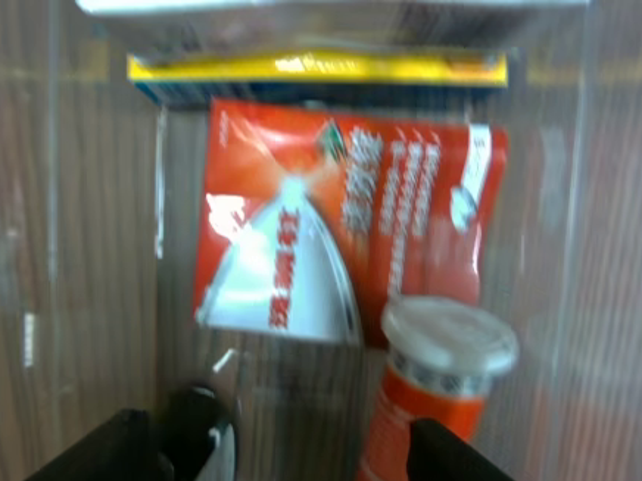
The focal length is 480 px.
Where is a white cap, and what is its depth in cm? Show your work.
Location: (449, 337)
Edge pixels: (383, 317), (515, 358)
Apparent size = √((515 − 383)² + (358 − 317)²) = 138 px
True size ≈ 3.4 cm
Depth = focal length × true size / apparent size = 480 × 3.4 / 138 = 11.8 cm
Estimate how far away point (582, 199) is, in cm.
16.7
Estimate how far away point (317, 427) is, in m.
0.186
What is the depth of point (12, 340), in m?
0.197
